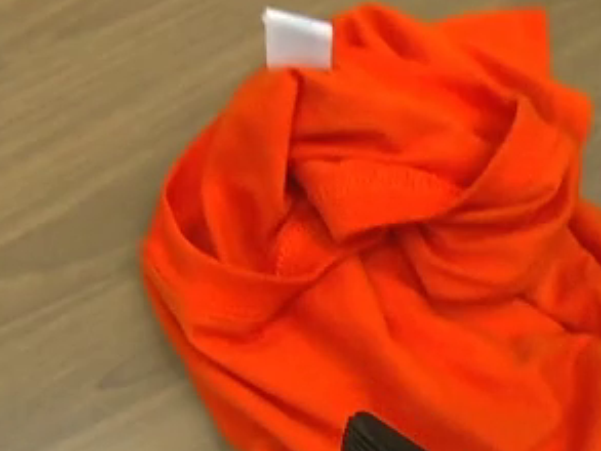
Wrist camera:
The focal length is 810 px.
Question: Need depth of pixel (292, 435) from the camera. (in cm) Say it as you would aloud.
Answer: thirty-one centimetres

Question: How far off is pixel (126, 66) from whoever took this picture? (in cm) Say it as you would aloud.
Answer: thirty-nine centimetres

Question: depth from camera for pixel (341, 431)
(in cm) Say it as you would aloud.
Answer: thirty-one centimetres

